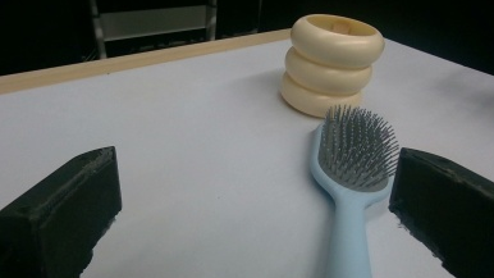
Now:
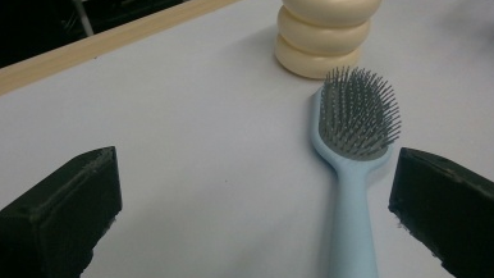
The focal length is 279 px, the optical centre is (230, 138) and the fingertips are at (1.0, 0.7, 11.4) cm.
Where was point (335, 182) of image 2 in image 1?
[332, 211]
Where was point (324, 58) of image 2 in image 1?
[327, 97]
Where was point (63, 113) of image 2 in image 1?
[66, 115]
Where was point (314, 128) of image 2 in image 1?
[313, 158]
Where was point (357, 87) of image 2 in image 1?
[358, 122]
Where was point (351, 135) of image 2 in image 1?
[351, 163]
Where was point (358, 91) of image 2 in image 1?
[359, 125]
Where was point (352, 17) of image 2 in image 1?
[356, 60]
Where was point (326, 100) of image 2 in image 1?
[328, 130]
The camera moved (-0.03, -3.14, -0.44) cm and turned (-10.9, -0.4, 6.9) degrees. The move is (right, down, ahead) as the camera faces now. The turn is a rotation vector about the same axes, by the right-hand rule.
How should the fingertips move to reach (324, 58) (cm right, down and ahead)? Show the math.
In image 1: (327, 97)
Lens distortion: small
Corrected for the turn = (327, 97) rotated by (10.9, 0.4, -6.9) degrees = (325, 28)
Shift in y = 28 - 58 = -30 px
Pixels from centre = 28 - 138 = -110 px
Depth = (focal length × move down - pixels from centre × move ahead) / shift = (279 × (-3.14) - (-110) × (-0.44)) / (-30) = (-876.06 - 48.4) / (-30) = -924.46 / (-30) = 30.8 cm
Right of the camera = (x - centre x) × depth / focal length = (324 - 230) × 30.8 / 279 = 10.4 cm
Down from the camera = (y - centre y) × depth / focal length = (58 - 138) × 30.8 / 279 = -8.8 cm
Offset = (right, down, depth) - fingertips = (10.4, -8.8, 30.8) - (1.0, 0.7, 11.4) = (9.4, -9.5, 19.4) cm
Between the fingers? no
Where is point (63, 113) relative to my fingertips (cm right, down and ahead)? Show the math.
In image 1: (66, 115)
Lens distortion: small
Corrected for the turn = (66, 115) rotated by (10.9, 0.4, -6.9) degrees = (59, 81)
Shift in y = 81 - 113 = -32 px
Pixels from centre = 81 - 138 = -57 px
Depth = (focal length × move down - pixels from centre × move ahead) / shift = (279 × (-3.14) - (-57) × (-0.44)) / (-32) = (-876.06 - 25.08) / (-32) = -901.14 / (-32) = 28.2 cm
Right of the camera ≈ -17.1 cm
Down from the camera ≈ -2.6 cm
Offset = (right, down, depth) - fingertips = (-17.1, -2.6, 28.2) - (1.0, 0.7, 11.4) = (-18.1, -3.3, 16.8) cm
Between the fingers? no
